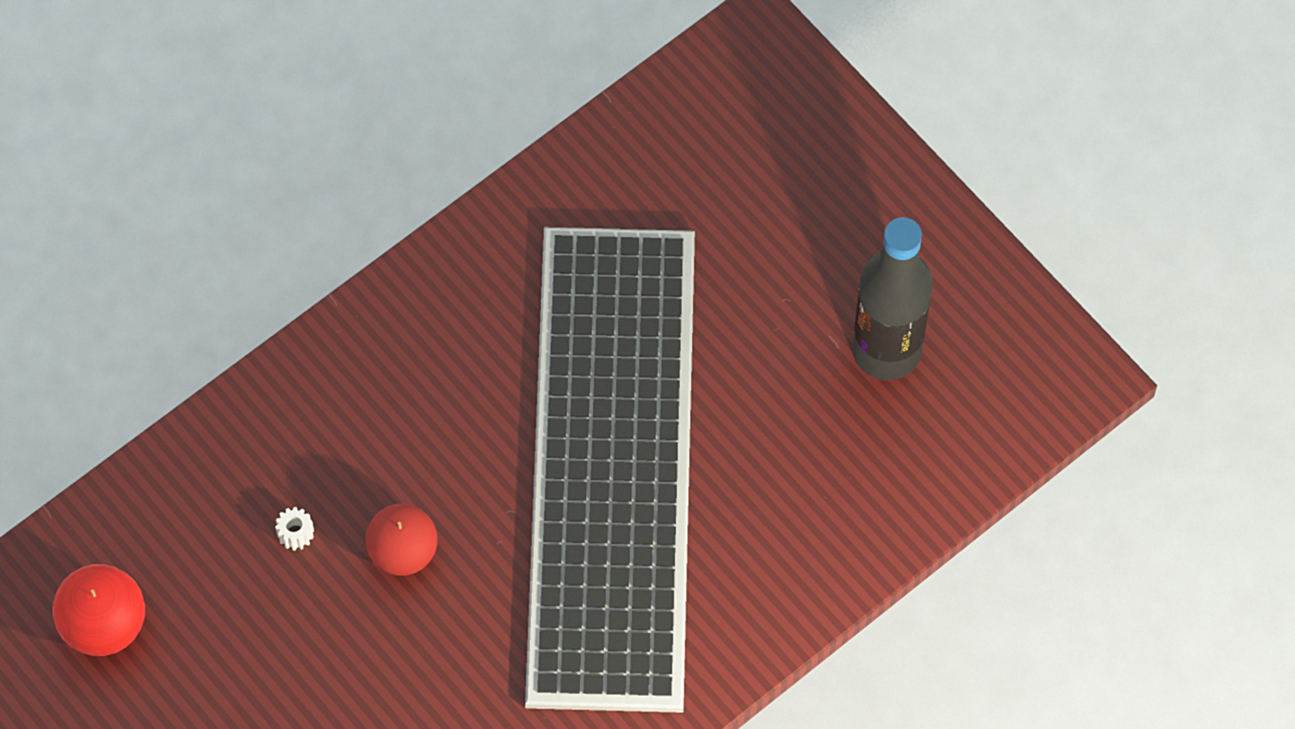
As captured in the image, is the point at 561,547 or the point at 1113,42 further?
the point at 1113,42

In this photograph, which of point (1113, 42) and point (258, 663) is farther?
point (1113, 42)

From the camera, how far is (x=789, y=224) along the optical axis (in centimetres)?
373.0

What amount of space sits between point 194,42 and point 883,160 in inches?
39.39

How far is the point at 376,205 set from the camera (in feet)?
14.438

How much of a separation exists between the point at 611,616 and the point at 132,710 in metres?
0.403

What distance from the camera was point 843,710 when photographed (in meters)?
4.189

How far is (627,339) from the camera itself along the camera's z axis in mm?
3668

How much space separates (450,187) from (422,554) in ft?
2.991

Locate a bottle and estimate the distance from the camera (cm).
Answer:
(893, 304), 353.8 cm

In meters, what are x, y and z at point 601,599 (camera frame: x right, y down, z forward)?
(-0.038, 0.195, 3.575)

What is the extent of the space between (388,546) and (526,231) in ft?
1.094

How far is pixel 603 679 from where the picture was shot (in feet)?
11.647

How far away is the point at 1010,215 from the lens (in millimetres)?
4400

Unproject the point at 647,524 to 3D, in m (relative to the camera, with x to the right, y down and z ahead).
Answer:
(0.000, 0.134, 3.605)

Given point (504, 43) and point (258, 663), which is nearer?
point (258, 663)

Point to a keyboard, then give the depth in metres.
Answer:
(611,471), 3.623 metres

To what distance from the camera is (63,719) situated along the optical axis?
3549 millimetres

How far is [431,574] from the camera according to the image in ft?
11.814
